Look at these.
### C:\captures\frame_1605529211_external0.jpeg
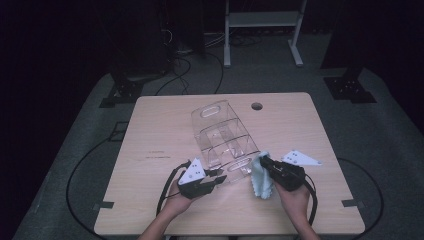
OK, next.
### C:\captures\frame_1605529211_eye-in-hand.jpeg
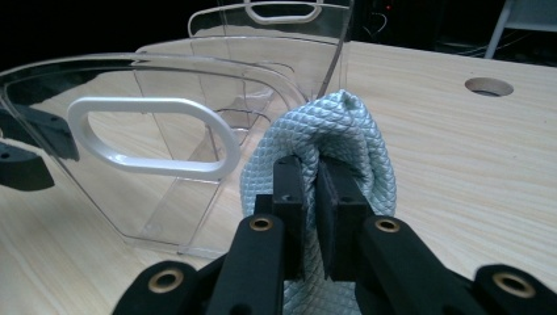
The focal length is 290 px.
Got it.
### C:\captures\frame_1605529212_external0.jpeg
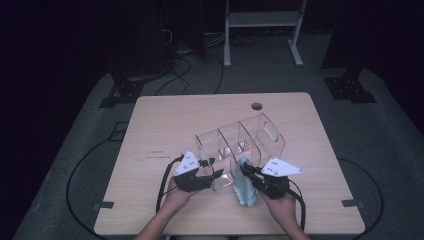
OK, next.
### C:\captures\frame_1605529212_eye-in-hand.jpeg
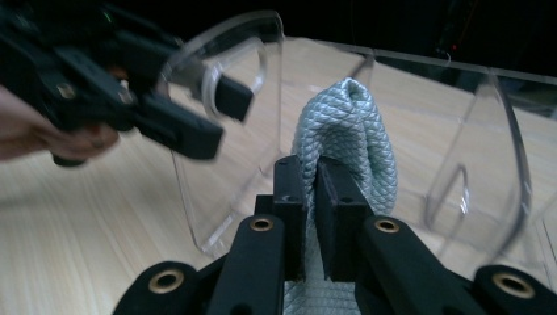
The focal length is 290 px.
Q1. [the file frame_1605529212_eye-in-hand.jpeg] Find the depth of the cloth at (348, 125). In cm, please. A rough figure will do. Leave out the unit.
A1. 9

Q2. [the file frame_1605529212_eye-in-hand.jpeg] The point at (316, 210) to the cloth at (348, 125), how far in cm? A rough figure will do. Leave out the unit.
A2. 3

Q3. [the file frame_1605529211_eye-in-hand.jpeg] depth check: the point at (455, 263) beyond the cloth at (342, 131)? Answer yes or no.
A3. yes

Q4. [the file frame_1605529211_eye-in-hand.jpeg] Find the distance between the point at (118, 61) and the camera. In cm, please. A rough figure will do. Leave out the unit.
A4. 12

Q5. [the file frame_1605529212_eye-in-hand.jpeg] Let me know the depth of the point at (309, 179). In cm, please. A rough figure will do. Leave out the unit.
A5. 10

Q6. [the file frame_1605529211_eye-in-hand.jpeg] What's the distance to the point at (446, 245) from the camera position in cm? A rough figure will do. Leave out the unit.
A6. 19

